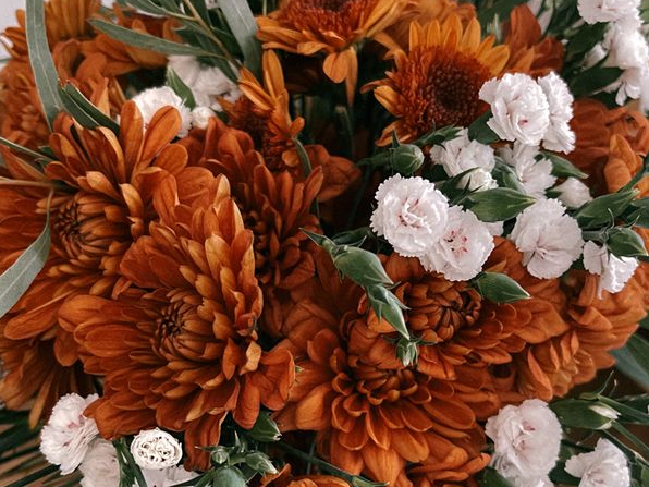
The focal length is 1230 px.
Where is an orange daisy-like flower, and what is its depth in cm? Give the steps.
Location: (182, 329)
Edge pixels: (191, 462), (212, 179)
Apparent span = √((212 − 191)² + (462 − 179)²) = 284 px
Actual span ≈ 8.9 cm
Distance from the camera = focal length × actual span / apparent span = 1230 × 8.9 / 284 = 38.5 cm
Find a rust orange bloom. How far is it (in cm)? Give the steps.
Location: (438, 77)
Edge pixels: (380, 137), (481, 34)
Apparent span = √((481 − 380)² + (137 − 34)²) = 144 px
Actual span ≈ 4.9 cm
Distance from the camera = focal length × actual span / apparent span = 1230 × 4.9 / 144 = 41.9 cm
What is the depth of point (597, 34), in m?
0.447
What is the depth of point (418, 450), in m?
0.394
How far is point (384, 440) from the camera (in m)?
0.394
